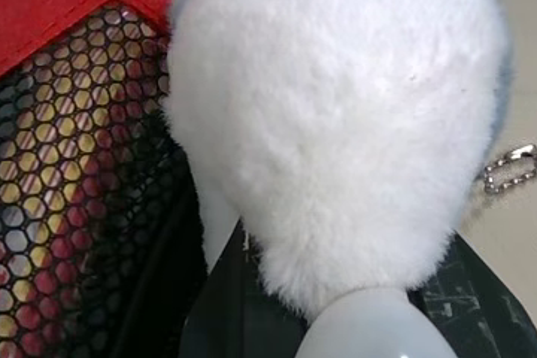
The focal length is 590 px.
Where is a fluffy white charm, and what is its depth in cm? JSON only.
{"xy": [340, 48], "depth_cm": 6.3}
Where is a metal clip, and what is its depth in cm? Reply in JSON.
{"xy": [524, 152], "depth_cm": 13.9}
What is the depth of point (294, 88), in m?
0.064
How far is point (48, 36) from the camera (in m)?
0.120
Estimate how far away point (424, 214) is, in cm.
6.3
